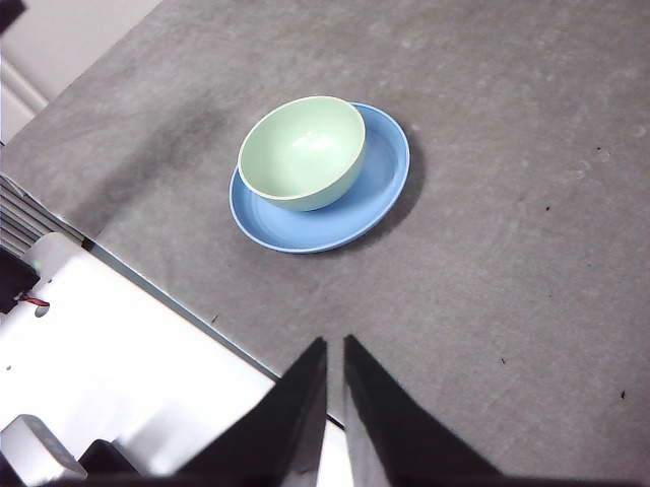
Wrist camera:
farther from camera: point (538, 295) or point (92, 67)?
Answer:
Point (92, 67)
farther from camera: point (285, 462) or point (461, 425)?
Answer:
Point (461, 425)
farther from camera: point (420, 138) or point (508, 330)?
Answer:
Point (420, 138)
Depth reading at point (206, 289)? In centimeters, please.
Answer:
47.4 cm
